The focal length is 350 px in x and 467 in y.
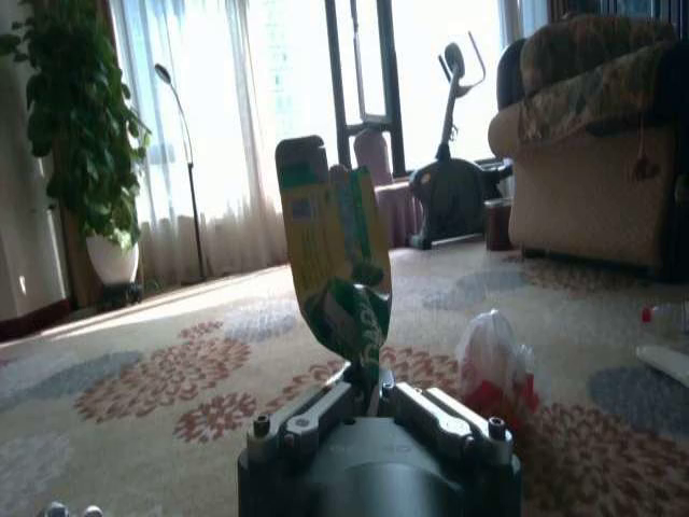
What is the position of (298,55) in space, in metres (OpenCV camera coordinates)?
(-0.496, -1.549, 3.506)

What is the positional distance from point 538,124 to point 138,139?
279.8 cm

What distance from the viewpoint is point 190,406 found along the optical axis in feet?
3.260

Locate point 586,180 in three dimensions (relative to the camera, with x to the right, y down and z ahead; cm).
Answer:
(106.4, -27.0, 154.9)

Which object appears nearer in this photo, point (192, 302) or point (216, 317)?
point (216, 317)

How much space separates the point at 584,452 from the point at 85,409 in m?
1.322

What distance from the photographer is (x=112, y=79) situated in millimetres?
2468

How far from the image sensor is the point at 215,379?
1138 mm

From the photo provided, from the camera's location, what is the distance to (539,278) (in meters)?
1.597

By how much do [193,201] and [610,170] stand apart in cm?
297.3

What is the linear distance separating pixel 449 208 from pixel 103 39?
8.806 ft

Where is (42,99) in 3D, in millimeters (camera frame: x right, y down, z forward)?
(-1983, -784, 2263)

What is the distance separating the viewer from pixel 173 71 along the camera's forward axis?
122.47 inches

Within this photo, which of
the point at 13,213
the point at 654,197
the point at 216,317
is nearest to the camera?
the point at 654,197

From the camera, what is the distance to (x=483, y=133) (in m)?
3.847

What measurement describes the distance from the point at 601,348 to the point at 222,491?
3.201 feet

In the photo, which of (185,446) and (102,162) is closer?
(185,446)

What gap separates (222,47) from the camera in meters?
3.192

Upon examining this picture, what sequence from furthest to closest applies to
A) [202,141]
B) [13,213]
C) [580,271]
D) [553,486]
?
[202,141] > [13,213] > [580,271] > [553,486]

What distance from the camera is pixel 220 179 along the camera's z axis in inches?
126.52

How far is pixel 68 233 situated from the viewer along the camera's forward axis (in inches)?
104.78

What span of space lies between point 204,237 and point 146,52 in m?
1.301
